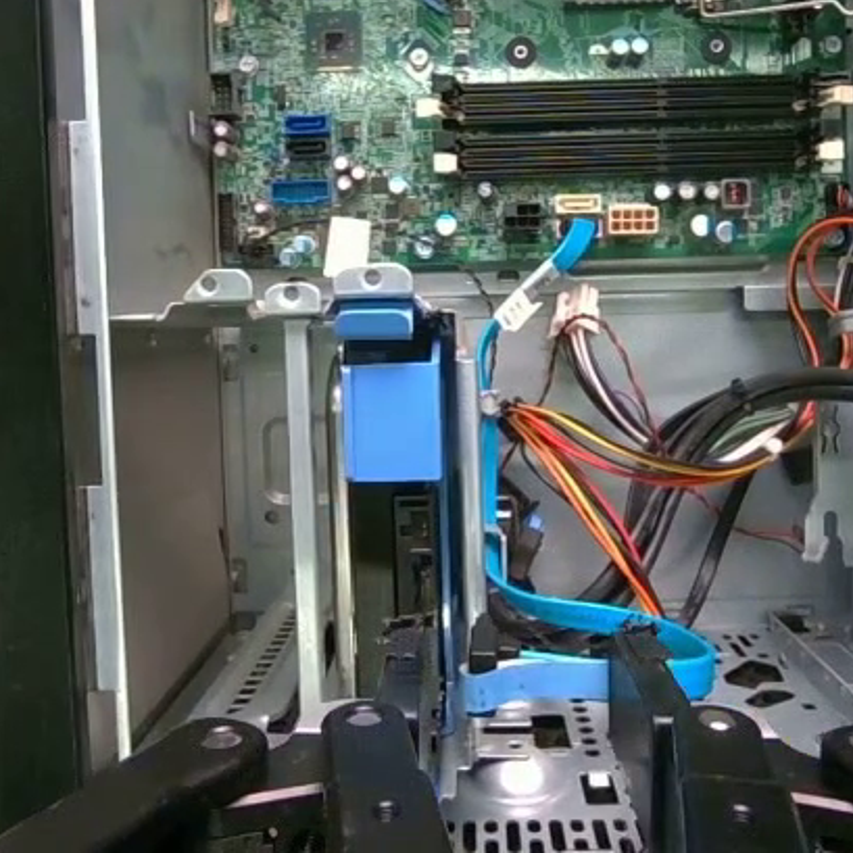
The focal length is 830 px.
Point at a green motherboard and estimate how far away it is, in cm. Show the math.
Pixel: (464, 59)
Opposite edges: (211, 60), (847, 60)
Apparent size = 847 - 211 = 636 px
True size ≈ 24.5 cm
Depth = focal length · true size / apparent size = 830 · 24.5 / 636 = 32.0 cm
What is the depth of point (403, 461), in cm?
18.3
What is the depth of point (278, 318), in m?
0.18
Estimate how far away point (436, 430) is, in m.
0.18
